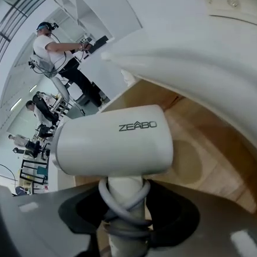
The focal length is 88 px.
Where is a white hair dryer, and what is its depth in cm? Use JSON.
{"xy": [113, 140], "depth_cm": 7.2}
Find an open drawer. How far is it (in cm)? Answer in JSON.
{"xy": [204, 157], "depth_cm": 10.7}
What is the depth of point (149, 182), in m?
0.085
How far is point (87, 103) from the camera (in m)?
2.896
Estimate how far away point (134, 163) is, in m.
0.072
